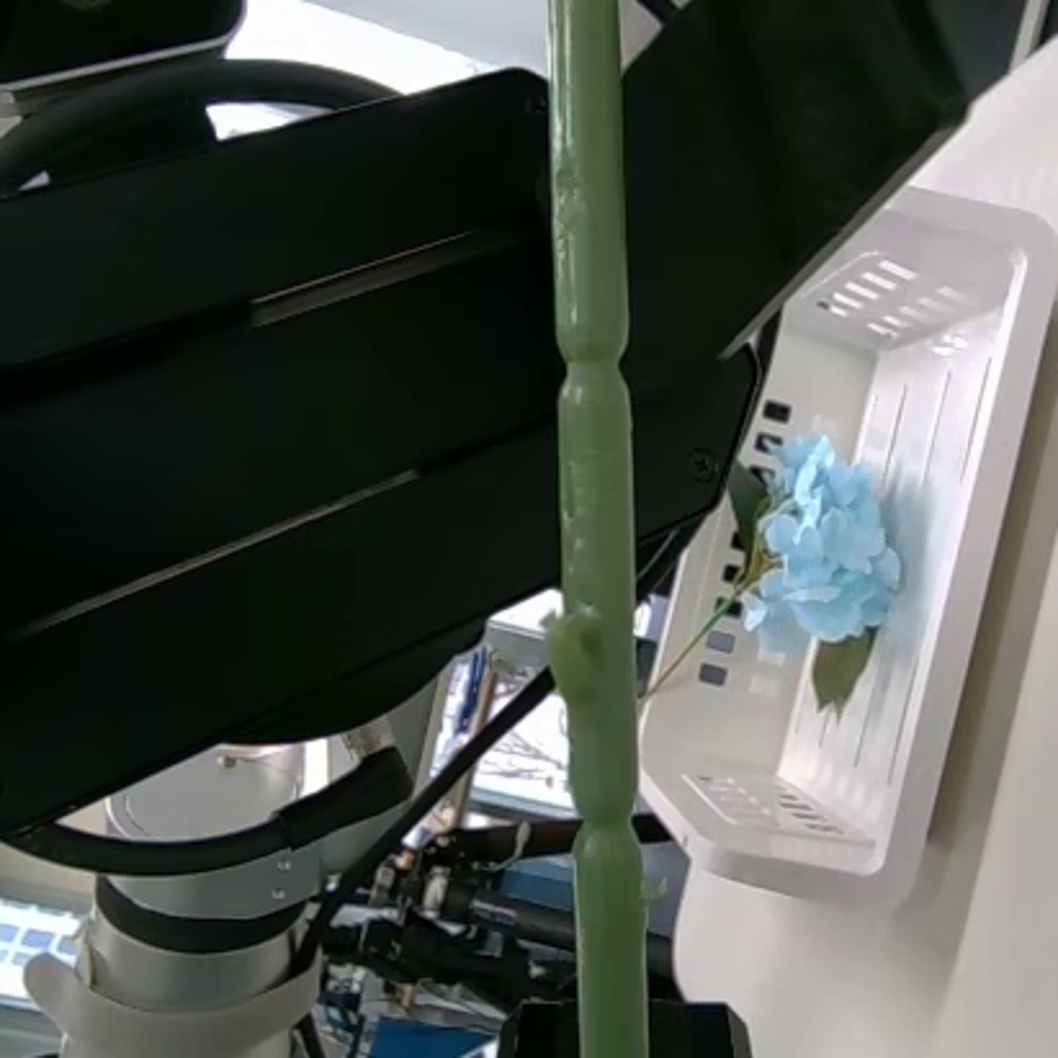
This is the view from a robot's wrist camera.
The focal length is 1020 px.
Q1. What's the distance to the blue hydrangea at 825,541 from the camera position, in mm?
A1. 599

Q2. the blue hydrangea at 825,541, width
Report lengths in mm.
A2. 84

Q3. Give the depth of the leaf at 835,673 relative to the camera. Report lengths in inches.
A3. 26.2

